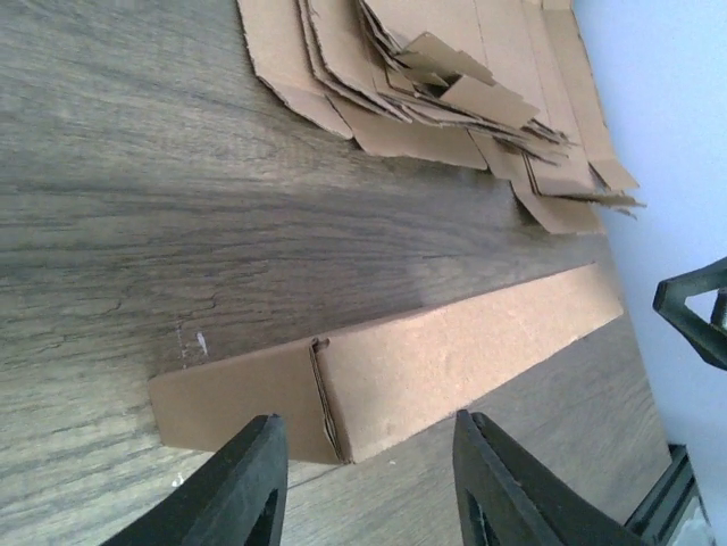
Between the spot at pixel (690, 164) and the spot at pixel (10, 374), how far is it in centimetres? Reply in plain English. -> Best guess: 76.6 cm.
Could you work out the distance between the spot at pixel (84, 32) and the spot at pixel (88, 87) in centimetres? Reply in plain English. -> Estimated: 3.1 cm.
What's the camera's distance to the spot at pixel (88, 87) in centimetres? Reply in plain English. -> Close to 21.6 cm.
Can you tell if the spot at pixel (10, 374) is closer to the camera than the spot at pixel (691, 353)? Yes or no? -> yes
